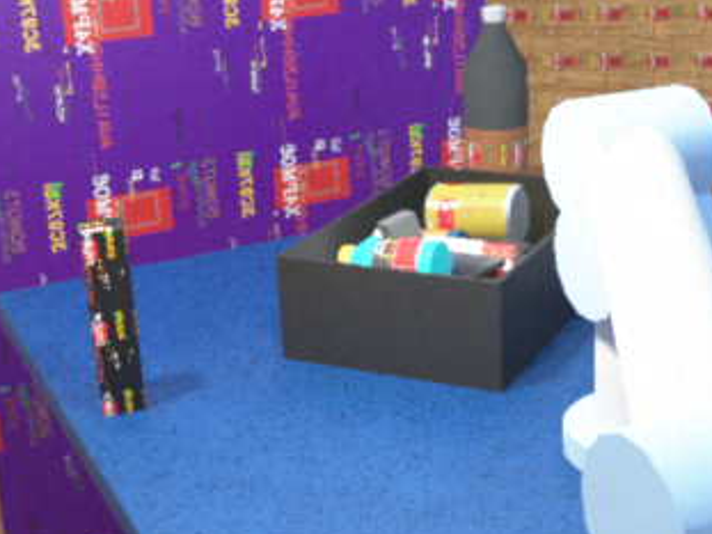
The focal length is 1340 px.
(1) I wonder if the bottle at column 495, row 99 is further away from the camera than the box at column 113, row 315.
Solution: Yes.
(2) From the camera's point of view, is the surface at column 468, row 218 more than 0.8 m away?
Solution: Yes.
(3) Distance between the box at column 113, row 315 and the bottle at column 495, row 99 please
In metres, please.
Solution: Roughly 0.65 m.
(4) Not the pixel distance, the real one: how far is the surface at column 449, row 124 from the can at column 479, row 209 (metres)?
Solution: Roughly 0.60 m.
